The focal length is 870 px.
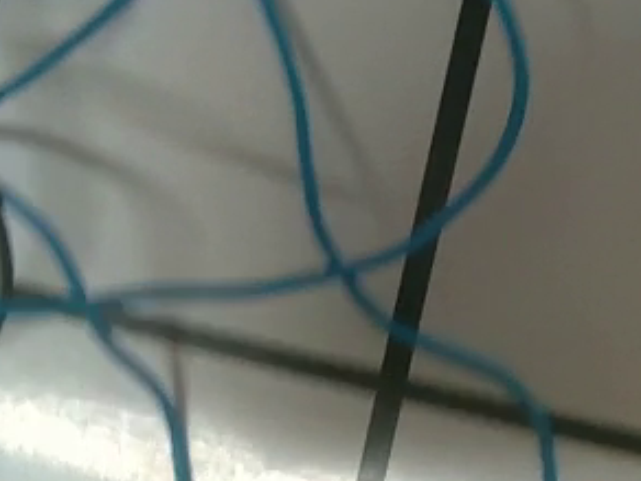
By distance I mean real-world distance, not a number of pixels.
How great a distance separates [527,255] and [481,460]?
0.031m

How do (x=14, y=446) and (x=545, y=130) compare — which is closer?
(x=545, y=130)

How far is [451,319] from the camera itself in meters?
0.123

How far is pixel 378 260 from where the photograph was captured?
0.123 m

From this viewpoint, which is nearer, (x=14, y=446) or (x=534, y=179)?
(x=534, y=179)

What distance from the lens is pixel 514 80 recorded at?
116 millimetres

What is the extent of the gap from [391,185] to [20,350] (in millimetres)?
62

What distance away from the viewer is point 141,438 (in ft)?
0.441

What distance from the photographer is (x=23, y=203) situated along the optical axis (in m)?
0.132

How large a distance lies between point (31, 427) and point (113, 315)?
23mm

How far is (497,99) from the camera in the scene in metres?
0.117

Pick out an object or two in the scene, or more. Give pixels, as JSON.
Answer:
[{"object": "cables", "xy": [521, 414]}]

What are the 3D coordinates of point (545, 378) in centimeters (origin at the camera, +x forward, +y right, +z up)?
(12.2, 3.2, -2.0)

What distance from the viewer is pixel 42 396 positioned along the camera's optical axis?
0.136 m

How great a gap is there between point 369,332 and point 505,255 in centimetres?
2.2

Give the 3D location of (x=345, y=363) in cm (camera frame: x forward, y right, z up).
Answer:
(12.7, 0.4, -1.8)

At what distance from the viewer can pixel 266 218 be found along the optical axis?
0.126 m
